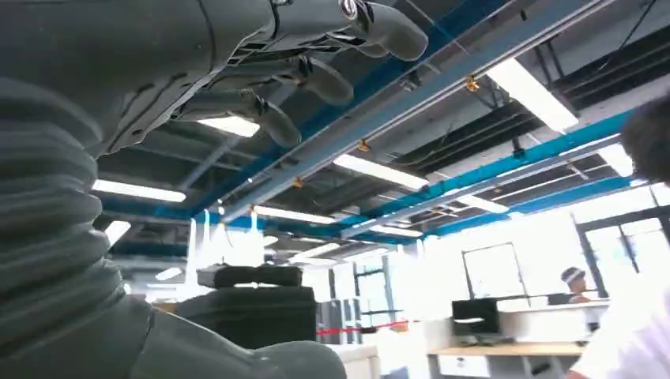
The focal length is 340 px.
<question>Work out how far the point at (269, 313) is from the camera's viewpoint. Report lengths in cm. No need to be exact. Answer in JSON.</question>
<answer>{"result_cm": 58}</answer>
